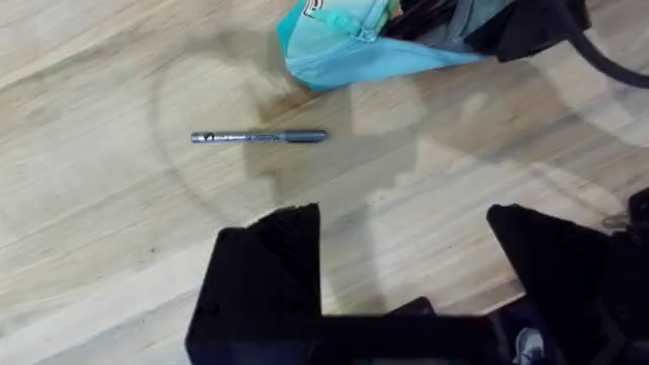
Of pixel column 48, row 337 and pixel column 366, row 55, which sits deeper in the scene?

pixel column 48, row 337

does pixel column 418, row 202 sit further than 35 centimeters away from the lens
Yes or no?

yes

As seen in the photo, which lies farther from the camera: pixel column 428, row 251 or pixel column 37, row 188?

pixel column 428, row 251

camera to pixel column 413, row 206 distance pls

44.9 centimeters

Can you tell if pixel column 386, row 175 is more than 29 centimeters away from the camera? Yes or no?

yes

